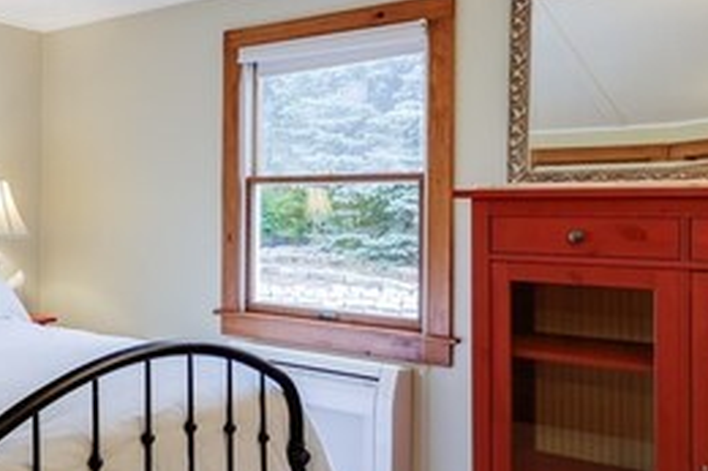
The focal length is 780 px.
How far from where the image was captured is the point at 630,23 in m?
2.89

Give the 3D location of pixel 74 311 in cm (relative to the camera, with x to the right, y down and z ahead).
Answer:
(-151, 42, 404)

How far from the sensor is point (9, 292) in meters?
3.23

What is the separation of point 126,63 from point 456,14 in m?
1.69

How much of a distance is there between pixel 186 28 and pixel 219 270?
3.89ft

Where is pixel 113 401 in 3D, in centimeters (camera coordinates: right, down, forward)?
(-62, 43, 194)

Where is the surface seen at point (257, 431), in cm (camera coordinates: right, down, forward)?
(-29, 57, 228)

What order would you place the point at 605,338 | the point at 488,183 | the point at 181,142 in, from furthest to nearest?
the point at 181,142
the point at 488,183
the point at 605,338

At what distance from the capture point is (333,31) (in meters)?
3.36

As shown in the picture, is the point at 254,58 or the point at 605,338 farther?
the point at 254,58

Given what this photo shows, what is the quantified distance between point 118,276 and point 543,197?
230 centimetres

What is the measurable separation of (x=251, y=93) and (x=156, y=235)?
0.85 meters

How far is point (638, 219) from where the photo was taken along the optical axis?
2294 millimetres

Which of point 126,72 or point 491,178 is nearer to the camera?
point 491,178

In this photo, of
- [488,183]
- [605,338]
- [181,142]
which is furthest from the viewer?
[181,142]

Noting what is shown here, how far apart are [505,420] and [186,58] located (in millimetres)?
2224

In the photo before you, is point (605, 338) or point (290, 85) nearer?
point (605, 338)

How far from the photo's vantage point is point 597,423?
2.52 meters

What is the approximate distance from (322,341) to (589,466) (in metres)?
1.22

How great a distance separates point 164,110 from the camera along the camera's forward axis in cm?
375

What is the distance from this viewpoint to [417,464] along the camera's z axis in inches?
126

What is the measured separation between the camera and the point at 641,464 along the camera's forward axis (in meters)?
2.42

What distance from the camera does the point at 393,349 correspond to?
327cm
